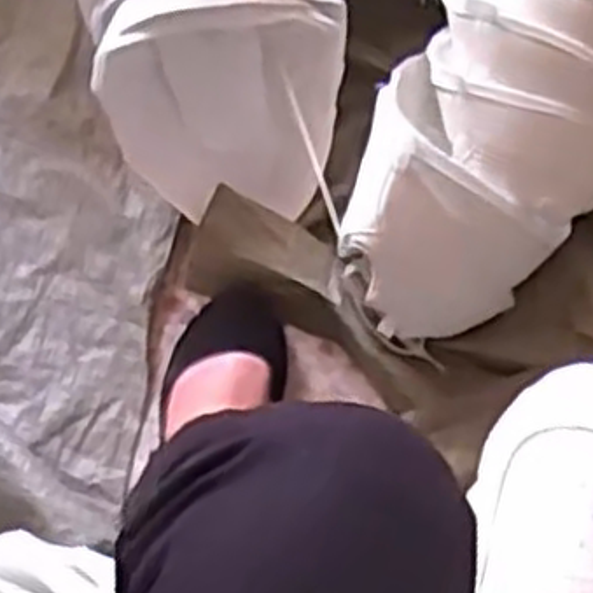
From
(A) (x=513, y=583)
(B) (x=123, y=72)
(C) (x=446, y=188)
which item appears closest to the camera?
(A) (x=513, y=583)

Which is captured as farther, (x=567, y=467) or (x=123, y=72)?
(x=123, y=72)

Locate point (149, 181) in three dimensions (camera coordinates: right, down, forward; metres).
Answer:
(-0.118, -0.094, 0.952)

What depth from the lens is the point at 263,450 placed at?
407 mm

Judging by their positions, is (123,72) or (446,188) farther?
(123,72)

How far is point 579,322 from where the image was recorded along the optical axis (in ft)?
2.965

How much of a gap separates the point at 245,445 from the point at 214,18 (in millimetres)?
608

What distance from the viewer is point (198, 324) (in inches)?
36.25

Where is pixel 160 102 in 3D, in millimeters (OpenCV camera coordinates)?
(-110, -158, 948)

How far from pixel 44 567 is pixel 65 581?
1.8 cm

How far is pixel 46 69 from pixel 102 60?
17.6 cm

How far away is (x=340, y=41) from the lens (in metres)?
0.949

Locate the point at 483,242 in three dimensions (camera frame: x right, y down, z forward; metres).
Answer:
(0.141, -0.041, 0.857)

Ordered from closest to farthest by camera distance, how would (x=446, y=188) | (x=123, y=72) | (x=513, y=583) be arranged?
(x=513, y=583)
(x=446, y=188)
(x=123, y=72)

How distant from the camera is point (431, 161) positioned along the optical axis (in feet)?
2.772

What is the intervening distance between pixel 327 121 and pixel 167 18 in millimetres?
154

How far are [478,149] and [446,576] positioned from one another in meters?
0.552

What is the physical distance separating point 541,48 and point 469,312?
8.23 inches

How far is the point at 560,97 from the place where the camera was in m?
0.869

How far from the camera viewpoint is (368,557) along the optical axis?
360 mm

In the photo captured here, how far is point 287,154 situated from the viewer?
0.949m

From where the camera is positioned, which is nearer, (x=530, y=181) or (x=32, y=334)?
(x=530, y=181)

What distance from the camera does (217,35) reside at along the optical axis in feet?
3.110
